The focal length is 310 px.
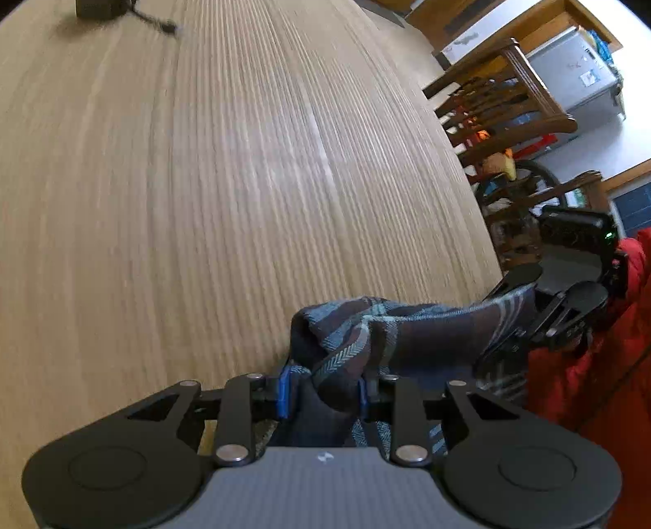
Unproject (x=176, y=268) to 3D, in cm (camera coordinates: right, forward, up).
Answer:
(-9.3, 17.8, -0.1)

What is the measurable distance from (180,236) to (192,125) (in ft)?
0.32

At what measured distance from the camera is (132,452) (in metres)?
0.05

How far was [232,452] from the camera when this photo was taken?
5.7cm

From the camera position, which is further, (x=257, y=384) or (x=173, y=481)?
(x=257, y=384)

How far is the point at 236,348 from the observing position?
0.18 m

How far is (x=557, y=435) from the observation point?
0.05 metres

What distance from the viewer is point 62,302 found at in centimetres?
13.2

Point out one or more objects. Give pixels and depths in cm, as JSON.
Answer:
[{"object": "wooden table", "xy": [201, 181], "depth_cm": 20.3}]

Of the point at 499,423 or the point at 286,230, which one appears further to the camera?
the point at 286,230

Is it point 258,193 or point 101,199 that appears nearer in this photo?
point 101,199

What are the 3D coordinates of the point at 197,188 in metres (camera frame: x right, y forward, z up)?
(-0.089, 0.200, 0.055)

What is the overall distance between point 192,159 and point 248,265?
9.1cm

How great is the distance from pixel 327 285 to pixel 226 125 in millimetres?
154

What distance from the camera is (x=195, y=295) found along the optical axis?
0.591 ft

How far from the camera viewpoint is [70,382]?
4.78 inches

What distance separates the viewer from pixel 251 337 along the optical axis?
0.19m

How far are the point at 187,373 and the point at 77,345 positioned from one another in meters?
0.07
